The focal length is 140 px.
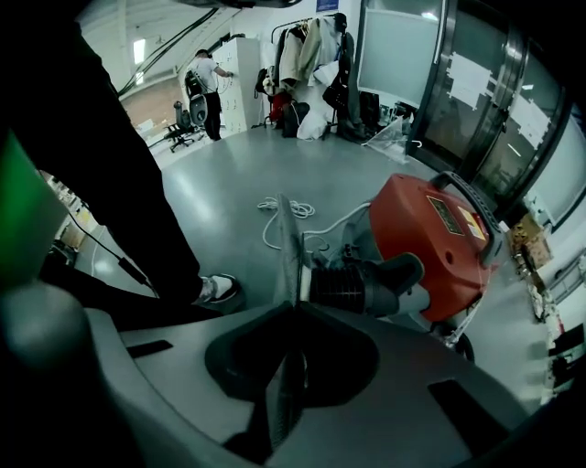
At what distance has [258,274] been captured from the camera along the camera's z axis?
54.4cm

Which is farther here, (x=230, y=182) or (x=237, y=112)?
(x=237, y=112)

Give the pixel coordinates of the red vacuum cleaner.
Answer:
(439, 243)

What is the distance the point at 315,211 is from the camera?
29.36 inches

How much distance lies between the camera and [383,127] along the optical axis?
58.77 inches

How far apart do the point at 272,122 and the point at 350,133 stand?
1.24m

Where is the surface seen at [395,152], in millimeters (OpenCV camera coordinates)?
(1115, -905, 1215)

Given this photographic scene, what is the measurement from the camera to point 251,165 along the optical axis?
41.88 inches

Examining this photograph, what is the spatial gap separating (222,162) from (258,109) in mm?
1433

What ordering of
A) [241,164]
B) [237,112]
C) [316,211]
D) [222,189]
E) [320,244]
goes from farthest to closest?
[237,112], [241,164], [222,189], [316,211], [320,244]

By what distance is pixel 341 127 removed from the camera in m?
1.42

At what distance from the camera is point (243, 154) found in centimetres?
122.2

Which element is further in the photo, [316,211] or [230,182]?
[230,182]

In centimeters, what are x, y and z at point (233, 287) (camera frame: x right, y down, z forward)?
(-23.8, 20.9, 48.4)

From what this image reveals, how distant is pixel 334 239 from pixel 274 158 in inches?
36.62

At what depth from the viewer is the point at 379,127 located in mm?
1495

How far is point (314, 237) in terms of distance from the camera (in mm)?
648

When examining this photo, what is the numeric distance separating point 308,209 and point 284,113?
1.40 m

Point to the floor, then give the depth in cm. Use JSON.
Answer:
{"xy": [228, 184], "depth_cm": 92.0}
